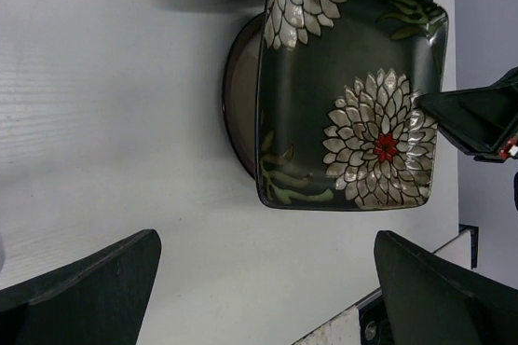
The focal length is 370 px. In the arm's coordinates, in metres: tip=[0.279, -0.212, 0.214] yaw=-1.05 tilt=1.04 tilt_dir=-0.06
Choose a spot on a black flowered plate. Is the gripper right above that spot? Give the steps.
Black flowered plate: at (353, 45)
Going straight down, the gripper lands at: (108, 201)
Offset right in the picture ~ 0.161 m
Offset up in the picture ~ 0.129 m
Picture right, in the arm's axes = (cos(yaw), sin(yaw)) = (cos(-1.05), sin(-1.05)) = (0.498, -0.867)
Picture up, in the arm's axes = (-sin(yaw), cos(yaw)) = (0.867, 0.498)
Move = offset right * picture right + offset up * picture up = 0.161 * (0.498, -0.867) + 0.129 * (0.867, 0.498) = (0.192, -0.075) m
New position = tip + move = (0.279, -0.212) + (0.192, -0.075) = (0.471, -0.287) m
Length of the move = sqrt(0.192**2 + (-0.075)**2) = 0.206 m
Lined up (within 0.02 m)? 0.206 >= 0.02, so no
